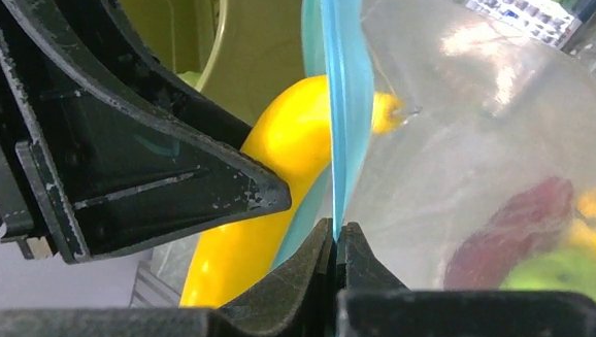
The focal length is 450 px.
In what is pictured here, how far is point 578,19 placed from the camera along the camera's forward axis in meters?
0.307

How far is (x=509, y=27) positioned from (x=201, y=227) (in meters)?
0.286

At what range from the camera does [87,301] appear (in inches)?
28.84

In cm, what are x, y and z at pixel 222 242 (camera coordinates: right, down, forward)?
(-3.3, 3.3, 20.2)

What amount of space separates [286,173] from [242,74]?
8.81 inches

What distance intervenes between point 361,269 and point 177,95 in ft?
0.474

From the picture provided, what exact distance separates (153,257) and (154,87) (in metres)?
0.593

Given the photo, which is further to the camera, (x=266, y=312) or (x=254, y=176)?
(x=254, y=176)

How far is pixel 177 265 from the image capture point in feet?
2.267

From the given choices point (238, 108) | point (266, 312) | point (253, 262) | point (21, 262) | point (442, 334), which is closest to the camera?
point (442, 334)

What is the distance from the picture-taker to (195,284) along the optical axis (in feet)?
0.684

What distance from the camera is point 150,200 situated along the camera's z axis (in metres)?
0.183

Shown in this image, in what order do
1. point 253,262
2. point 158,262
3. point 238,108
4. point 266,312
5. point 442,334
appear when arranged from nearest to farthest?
point 442,334 < point 266,312 < point 253,262 < point 238,108 < point 158,262

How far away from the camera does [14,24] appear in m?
0.153

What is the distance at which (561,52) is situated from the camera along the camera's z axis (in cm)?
31.5

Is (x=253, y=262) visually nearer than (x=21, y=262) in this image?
Yes

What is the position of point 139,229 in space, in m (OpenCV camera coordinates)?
(-0.062, 0.024, 0.186)

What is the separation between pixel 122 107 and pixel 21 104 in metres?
0.029

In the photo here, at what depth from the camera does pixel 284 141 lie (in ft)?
0.595

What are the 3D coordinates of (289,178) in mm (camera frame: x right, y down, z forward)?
(-3, 4, 187)

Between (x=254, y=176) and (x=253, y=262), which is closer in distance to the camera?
(x=254, y=176)

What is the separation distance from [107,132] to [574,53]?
320 millimetres

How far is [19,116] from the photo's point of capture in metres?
0.169
